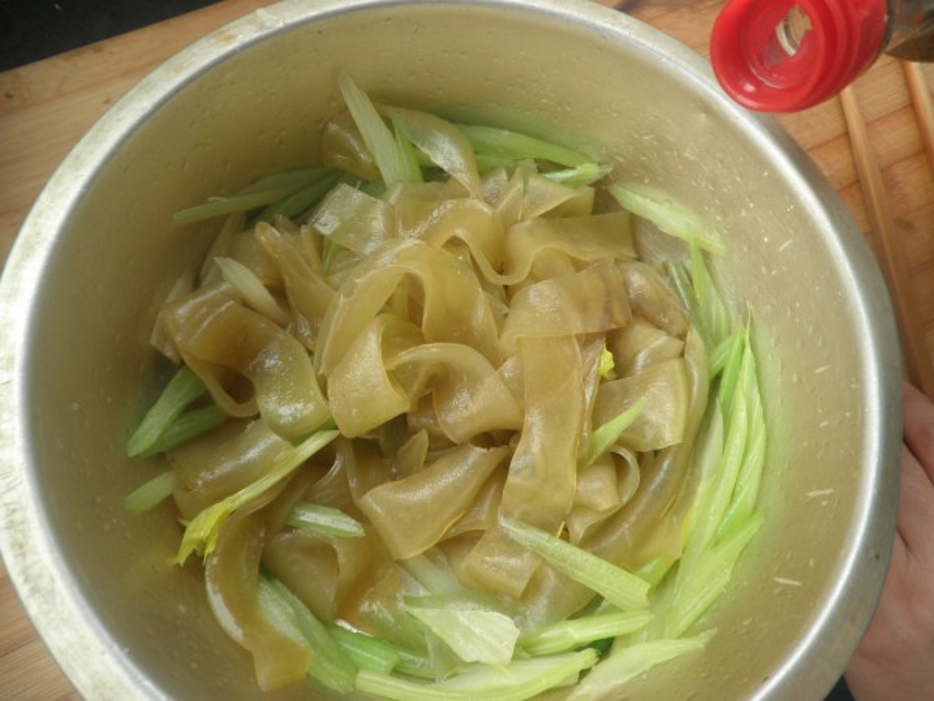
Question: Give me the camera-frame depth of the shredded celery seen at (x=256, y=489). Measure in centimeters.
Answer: 35.4 centimeters

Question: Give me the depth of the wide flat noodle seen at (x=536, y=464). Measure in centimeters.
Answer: 35.4 centimeters

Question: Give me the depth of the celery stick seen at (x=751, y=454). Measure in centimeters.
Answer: 36.7 centimeters

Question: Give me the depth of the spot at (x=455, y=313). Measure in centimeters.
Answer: 36.6 centimeters

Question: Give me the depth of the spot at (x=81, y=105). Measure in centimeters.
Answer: 39.4 centimeters

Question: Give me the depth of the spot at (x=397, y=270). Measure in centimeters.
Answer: 35.5 centimeters

